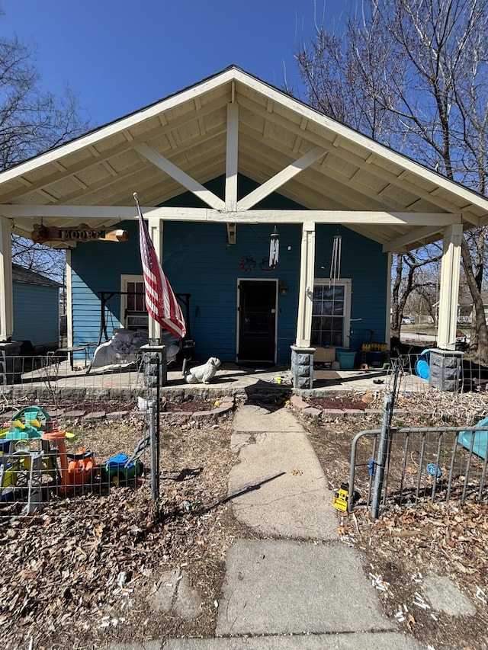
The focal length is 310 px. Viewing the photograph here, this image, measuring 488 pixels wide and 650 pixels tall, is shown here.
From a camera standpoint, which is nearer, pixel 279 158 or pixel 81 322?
pixel 279 158

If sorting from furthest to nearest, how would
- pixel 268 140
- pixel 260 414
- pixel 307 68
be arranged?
pixel 307 68 > pixel 268 140 > pixel 260 414

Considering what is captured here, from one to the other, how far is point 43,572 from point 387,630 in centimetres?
229

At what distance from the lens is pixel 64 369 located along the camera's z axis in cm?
707

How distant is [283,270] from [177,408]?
472cm

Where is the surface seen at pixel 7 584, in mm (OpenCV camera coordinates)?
(-1589, 1745, 2078)

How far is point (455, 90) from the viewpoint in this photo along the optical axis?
404 inches

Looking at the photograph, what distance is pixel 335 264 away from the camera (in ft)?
27.3

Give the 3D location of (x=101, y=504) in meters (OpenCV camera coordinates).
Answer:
(-1.31, 1.64, 2.84)

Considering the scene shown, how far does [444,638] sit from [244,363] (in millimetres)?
6644

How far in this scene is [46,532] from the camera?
8.21ft

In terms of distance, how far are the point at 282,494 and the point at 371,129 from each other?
47.8 ft

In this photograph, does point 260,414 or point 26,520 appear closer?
point 26,520

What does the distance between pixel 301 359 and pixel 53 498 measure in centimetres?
433

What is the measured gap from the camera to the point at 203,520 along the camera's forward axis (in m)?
2.77

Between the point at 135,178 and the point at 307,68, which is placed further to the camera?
the point at 307,68

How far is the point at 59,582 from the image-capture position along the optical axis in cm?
209

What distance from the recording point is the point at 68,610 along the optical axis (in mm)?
1933

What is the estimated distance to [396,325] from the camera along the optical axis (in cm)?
1501

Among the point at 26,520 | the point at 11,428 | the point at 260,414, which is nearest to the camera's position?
the point at 26,520

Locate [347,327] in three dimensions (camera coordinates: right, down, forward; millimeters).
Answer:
(2839, 63, 8508)

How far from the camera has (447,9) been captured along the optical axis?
370 inches

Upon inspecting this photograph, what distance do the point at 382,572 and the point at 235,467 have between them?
71.3 inches
